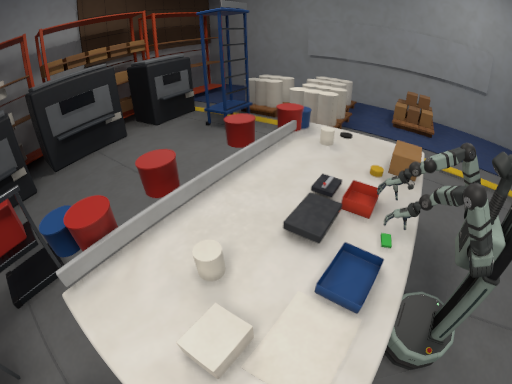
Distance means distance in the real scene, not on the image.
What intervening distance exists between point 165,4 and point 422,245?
8.618 m

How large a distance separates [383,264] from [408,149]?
1080 mm

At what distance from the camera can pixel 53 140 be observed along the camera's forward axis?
11.048 feet

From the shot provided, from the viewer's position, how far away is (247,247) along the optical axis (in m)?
1.164

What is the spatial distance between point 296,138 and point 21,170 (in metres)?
3.932

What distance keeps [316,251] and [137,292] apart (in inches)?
32.05

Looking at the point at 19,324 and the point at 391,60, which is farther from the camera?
the point at 391,60

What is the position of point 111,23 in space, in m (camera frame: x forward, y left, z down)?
(4.996, 3.854, -4.495)

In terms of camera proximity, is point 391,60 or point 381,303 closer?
point 381,303

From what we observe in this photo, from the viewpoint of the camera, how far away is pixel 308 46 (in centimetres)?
631.4

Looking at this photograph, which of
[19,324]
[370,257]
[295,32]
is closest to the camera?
[370,257]

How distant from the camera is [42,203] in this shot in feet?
9.254

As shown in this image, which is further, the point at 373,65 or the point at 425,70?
the point at 373,65

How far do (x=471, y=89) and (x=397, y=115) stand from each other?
2449 mm

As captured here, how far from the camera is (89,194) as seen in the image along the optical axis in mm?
2979

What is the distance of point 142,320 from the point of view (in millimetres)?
832

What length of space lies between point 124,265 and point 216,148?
3.080 m

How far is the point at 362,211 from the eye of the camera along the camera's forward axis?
1.295 metres

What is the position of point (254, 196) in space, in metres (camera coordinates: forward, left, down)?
(1.501, 0.009, 0.026)

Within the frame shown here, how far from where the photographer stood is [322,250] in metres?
1.130

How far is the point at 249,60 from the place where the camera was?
7691 mm

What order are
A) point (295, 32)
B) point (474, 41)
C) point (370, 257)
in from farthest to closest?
point (295, 32) > point (474, 41) > point (370, 257)

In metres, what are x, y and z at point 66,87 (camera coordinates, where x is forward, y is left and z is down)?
(3.250, 3.227, -1.780)
